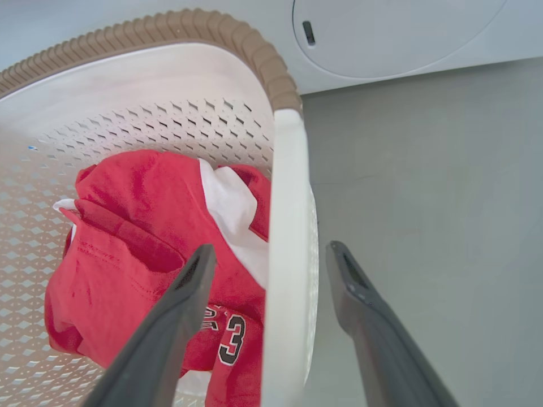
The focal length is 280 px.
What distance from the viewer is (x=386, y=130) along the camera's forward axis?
241 mm

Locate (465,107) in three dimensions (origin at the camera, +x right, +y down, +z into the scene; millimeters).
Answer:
(151, -75, 222)

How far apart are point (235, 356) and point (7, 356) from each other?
0.663 ft

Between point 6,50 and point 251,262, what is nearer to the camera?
point 251,262

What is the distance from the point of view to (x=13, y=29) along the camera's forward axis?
0.231m

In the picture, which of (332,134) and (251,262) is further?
(332,134)

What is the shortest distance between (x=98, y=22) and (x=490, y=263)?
0.350 metres

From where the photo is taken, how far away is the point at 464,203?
8.11 inches

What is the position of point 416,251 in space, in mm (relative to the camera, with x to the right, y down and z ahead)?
(111, 37, 211)

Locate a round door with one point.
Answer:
(412, 34)

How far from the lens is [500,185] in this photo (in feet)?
0.654

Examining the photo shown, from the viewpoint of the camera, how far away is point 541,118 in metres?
0.199

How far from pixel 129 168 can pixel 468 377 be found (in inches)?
11.00

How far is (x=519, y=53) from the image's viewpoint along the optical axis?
213mm

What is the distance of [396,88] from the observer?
0.811 ft

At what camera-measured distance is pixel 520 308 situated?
0.176 meters

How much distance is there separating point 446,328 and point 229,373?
0.154 meters
